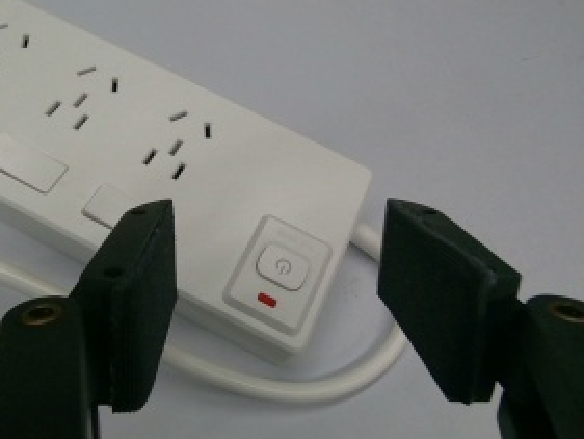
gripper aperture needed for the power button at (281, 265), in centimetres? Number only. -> 1.8
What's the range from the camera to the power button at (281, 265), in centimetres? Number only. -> 16.1
